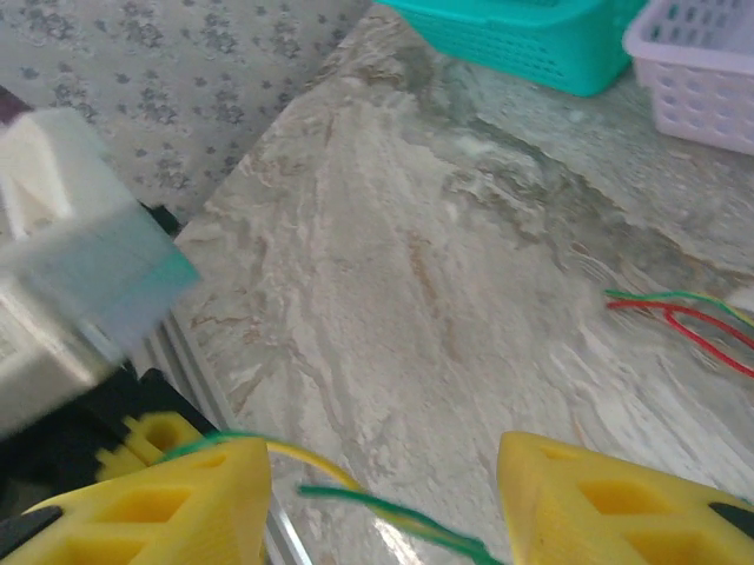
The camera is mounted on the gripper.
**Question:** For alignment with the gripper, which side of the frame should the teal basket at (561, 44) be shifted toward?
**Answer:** left

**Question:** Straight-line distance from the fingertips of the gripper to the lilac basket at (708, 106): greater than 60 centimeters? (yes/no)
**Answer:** No

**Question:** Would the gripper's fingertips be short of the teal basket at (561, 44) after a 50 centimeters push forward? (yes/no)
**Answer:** No

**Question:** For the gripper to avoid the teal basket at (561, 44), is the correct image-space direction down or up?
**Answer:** down

